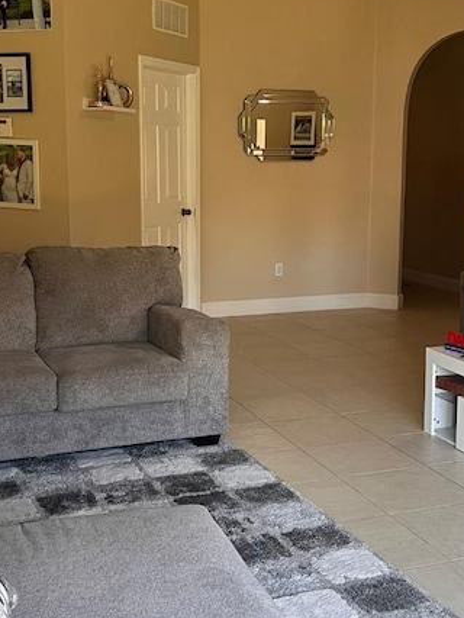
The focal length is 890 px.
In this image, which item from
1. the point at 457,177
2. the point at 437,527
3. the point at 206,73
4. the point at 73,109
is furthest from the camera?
the point at 457,177

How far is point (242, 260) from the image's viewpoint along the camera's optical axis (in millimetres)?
7288

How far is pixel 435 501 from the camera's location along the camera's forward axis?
11.4ft

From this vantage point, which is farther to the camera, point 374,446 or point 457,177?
point 457,177

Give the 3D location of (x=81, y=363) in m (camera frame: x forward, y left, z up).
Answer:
(3.97, 0.66, -0.24)

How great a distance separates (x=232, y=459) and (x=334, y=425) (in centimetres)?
70

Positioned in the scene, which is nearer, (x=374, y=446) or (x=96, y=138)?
(x=374, y=446)

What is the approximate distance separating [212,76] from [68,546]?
538 centimetres

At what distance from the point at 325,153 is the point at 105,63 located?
2.27 meters

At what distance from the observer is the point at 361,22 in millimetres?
7219

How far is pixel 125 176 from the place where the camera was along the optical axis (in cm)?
606

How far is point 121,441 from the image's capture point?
400 centimetres

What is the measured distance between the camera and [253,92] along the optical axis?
707cm

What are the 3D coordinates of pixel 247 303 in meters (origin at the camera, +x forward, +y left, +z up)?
(7.36, -0.13, 0.04)

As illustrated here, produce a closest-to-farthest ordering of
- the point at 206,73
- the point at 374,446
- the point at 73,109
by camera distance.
the point at 374,446 → the point at 73,109 → the point at 206,73

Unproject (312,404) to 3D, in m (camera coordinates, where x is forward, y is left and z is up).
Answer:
(4.82, -0.44, -0.51)

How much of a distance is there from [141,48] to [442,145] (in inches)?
146

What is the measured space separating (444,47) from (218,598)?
760 cm

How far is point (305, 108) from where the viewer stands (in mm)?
7187

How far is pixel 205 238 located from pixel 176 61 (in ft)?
4.59

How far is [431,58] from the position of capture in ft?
28.1

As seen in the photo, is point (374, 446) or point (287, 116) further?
point (287, 116)

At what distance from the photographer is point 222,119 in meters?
7.03
